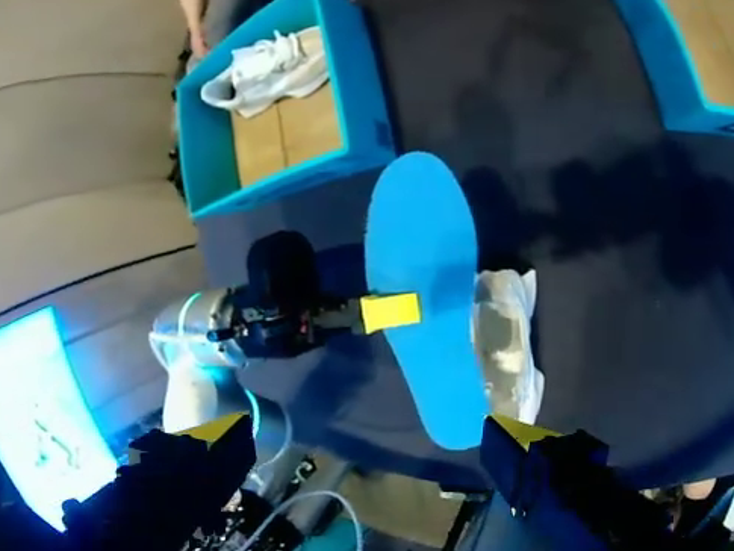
point column 483, row 141-to-point column 236, row 112 depth gap	20.3 cm
depth excess of point column 289, row 136 over point column 512, row 280	19.6 cm
measured depth of point column 300, row 510	121.3 cm
